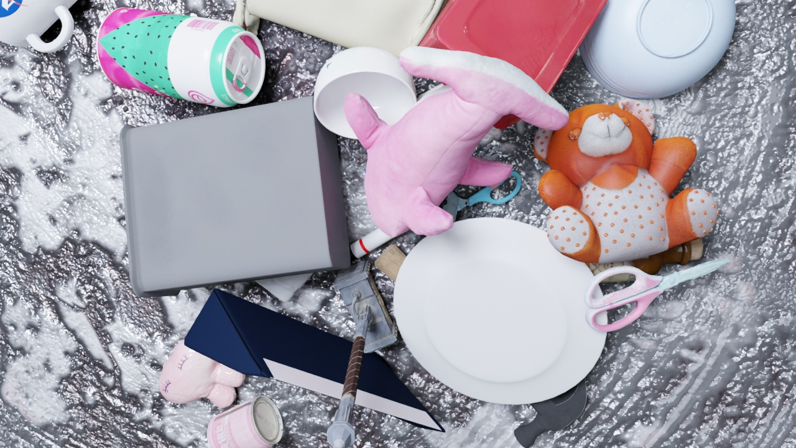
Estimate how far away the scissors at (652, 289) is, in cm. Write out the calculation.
Edge pixels: (605, 331), (724, 258)
Actual span across the view ≈ 14.7 cm
Apparent span = √((724 − 605)² + (331 − 258)²) = 140 px
Focal length ≈ 570 px
Depth = focal length × actual span ÷ apparent span = 570 × 14.7 ÷ 140 = 59.9 cm
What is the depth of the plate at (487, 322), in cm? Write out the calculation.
Edge pixels: (399, 332), (605, 332)
Actual span across the view ≈ 23.4 cm
Apparent span = 605 − 399 = 206 px
Depth = focal length × actual span ÷ apparent span = 570 × 23.4 ÷ 206 = 64.7 cm
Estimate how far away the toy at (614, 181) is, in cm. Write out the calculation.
Edge pixels: (539, 195), (711, 195)
Actual span across the view ≈ 17.4 cm
Apparent span = 711 − 539 = 172 px
Depth = focal length × actual span ÷ apparent span = 570 × 17.4 ÷ 172 = 57.7 cm
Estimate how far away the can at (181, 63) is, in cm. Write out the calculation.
Edge pixels: (96, 42), (264, 71)
Actual span across the view ≈ 18.5 cm
Apparent span = √((264 − 96)² + (71 − 42)²) = 170 px
Depth = focal length × actual span ÷ apparent span = 570 × 18.5 ÷ 170 = 62.0 cm
